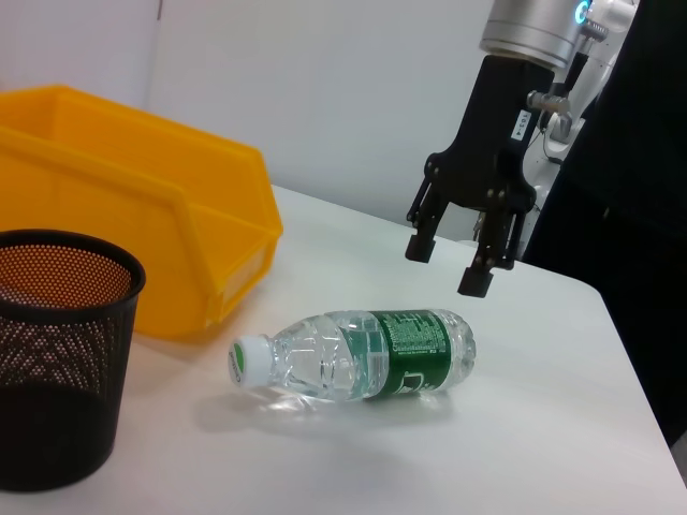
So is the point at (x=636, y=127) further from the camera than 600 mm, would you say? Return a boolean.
true
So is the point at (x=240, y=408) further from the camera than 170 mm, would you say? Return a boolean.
true
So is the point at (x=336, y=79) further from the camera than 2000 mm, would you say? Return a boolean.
false
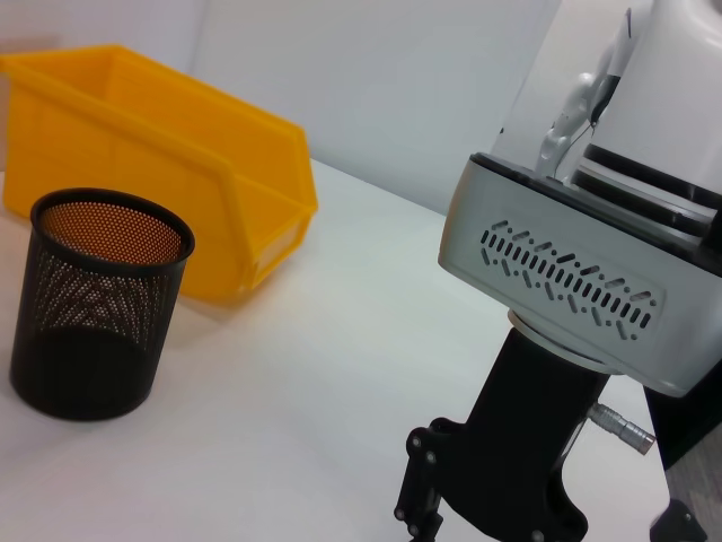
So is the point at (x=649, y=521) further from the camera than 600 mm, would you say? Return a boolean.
false
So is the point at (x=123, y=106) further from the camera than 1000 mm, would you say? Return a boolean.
false
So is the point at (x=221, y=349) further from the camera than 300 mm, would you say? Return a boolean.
true
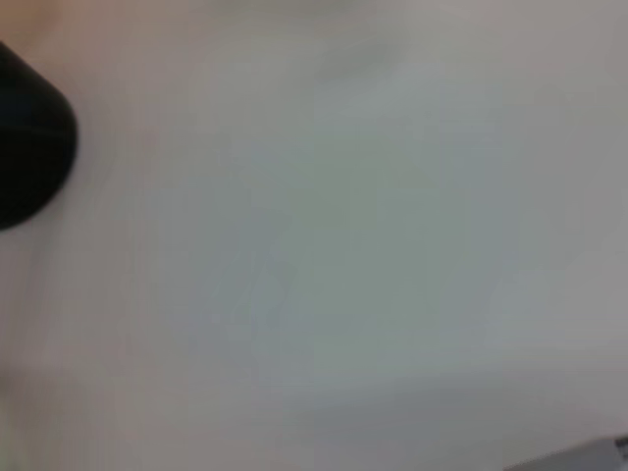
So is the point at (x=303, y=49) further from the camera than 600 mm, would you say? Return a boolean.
false
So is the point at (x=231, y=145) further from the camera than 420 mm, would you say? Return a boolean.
false
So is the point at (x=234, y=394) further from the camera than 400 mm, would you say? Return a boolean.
false
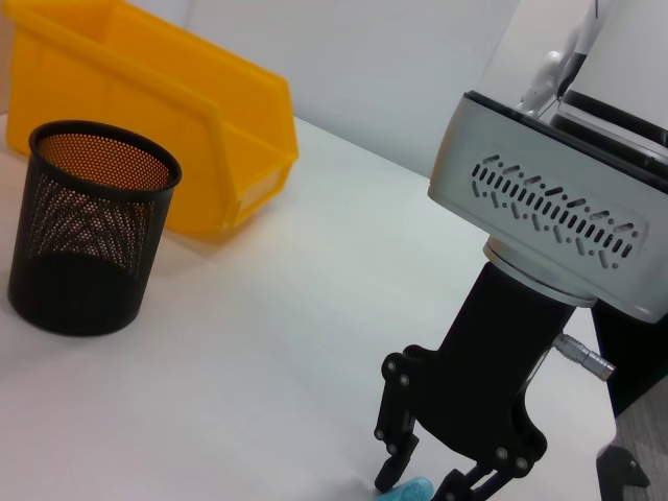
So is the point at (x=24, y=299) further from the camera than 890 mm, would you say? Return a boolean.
false
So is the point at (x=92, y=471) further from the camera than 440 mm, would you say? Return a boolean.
false
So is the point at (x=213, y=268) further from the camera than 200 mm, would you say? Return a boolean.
true
